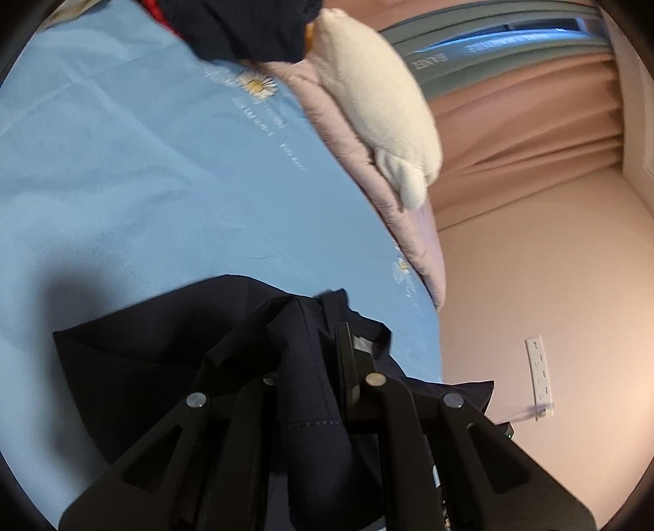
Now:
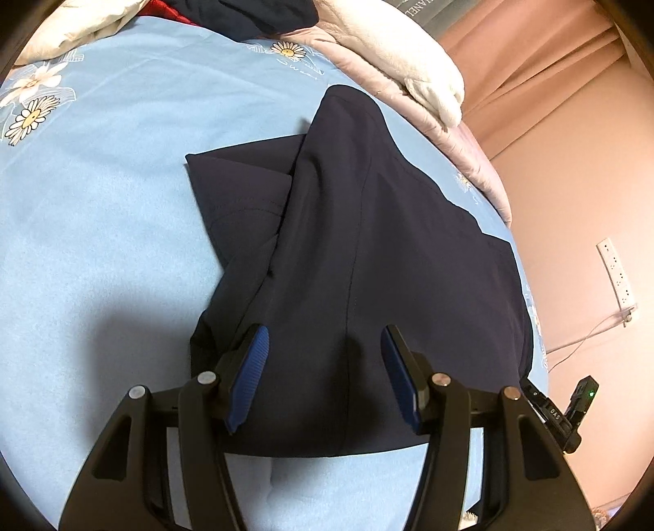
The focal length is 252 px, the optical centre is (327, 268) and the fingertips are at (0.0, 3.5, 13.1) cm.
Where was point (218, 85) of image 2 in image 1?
[126, 155]
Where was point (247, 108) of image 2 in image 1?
[145, 207]
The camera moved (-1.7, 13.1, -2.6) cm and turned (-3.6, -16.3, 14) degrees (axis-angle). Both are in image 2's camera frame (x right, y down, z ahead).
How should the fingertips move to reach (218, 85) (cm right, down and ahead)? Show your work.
Match in image 1: (126, 155)
Lens distortion: too large to triangulate
Depth: about 18.5 cm
Right of the camera: about -10.9 cm
Down from the camera: about -18.3 cm
From the fingertips = (right, down, depth) - fingertips = (-10.9, -18.3, 18.5) - (0.0, 3.5, 13.1) = (-10.9, -21.8, 5.4) cm
Between the fingers? no
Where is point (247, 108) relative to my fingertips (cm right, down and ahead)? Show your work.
Match in image 1: (145, 207)
Lens distortion: too large to triangulate
Depth: about 19.8 cm
Right of the camera: about -7.7 cm
Down from the camera: about -15.4 cm
From the fingertips = (right, down, depth) - fingertips = (-7.7, -15.4, 19.8) - (0.0, 3.5, 13.1) = (-7.7, -18.9, 6.7) cm
Between the fingers? no
